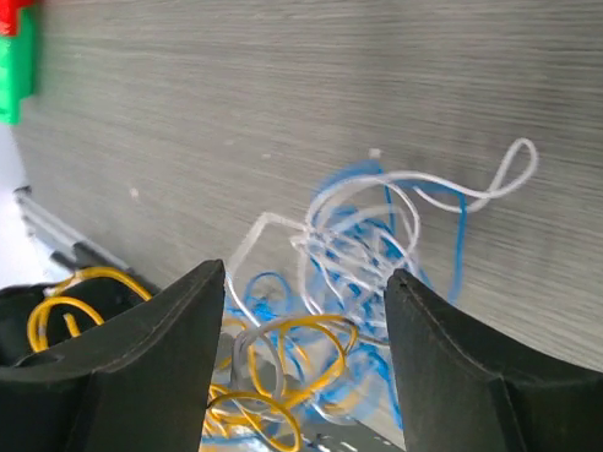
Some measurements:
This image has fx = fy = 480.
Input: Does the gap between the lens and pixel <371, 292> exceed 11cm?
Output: Yep.
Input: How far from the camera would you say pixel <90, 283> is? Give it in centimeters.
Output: The range from the camera to pixel <90, 283> is 51.4cm.
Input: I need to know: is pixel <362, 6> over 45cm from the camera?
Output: Nope.
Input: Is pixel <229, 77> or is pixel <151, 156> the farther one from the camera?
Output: Checking pixel <229, 77> against pixel <151, 156>, the farther from the camera turns out to be pixel <151, 156>.
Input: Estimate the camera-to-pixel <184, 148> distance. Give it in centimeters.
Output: Measured from the camera, pixel <184, 148> is 34.7cm away.
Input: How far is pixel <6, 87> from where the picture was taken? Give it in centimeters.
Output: The z-distance from the camera to pixel <6, 87> is 46.6cm.
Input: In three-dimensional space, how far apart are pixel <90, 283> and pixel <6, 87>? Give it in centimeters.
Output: Straight-line distance, pixel <90, 283> to pixel <6, 87>: 21.1cm.
